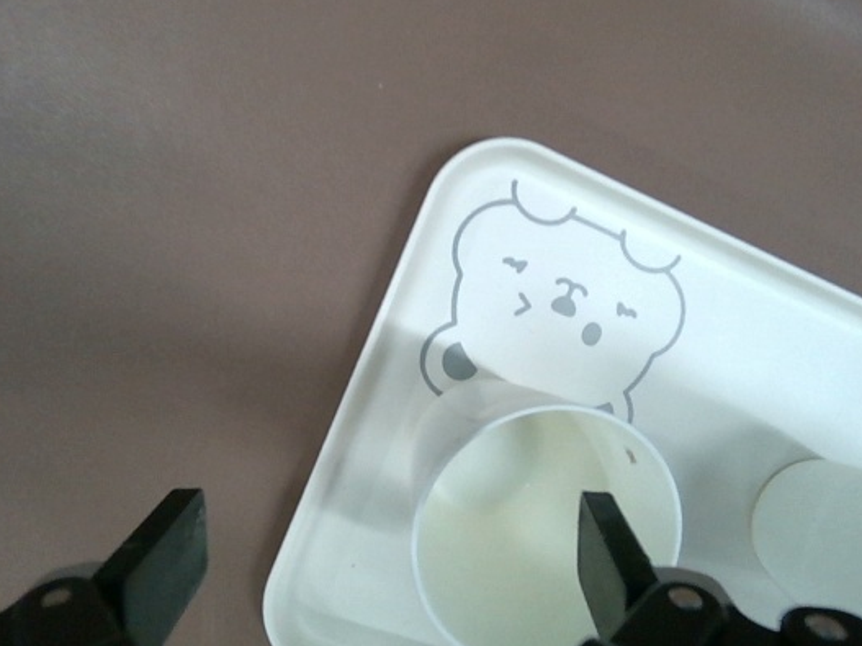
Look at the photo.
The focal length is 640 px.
Q: quick one: gripper goes right, does it move toward the cup at pixel (509,455)?
(1) No
(2) Yes
A: 2
Q: In the photo, compared with the cup at pixel (509,455), is the tray at pixel (548,278) down or up?
(1) up
(2) down
A: 1
Q: So in this frame, is the tray at pixel (548,278) off to the right or the left of the gripper?
(1) left
(2) right
A: 2
Q: Would going 60 millimeters forward take the gripper's fingertips beyond the tray at pixel (548,278)?
(1) Yes
(2) No
A: 2
